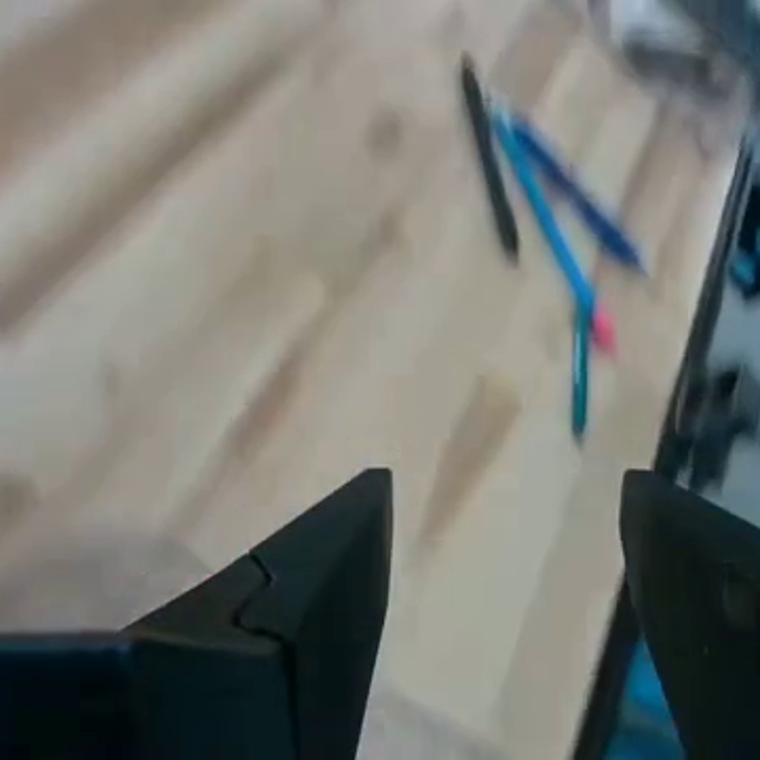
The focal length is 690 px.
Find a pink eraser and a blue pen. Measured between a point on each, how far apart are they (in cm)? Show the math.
Pink eraser: at (604, 328), depth ≈ 44.5 cm
Blue pen: at (613, 239), depth ≈ 47.5 cm
Gap across the image ≈ 6.5 cm
Depth gap = 47.5 − 44.5 = 3.0 cm
Total distance = √(gap across the image² + depth gap²) = √(6.5² + 3.0²) = 7.2 cm
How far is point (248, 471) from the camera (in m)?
0.301
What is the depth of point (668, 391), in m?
0.466
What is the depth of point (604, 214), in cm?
48.7
